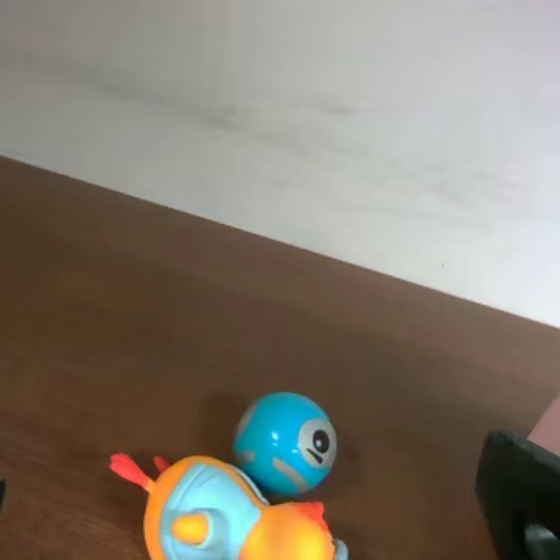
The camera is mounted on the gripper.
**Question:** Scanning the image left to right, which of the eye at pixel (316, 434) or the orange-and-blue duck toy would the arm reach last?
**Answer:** The eye.

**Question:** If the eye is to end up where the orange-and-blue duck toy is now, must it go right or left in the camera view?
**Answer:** Left.

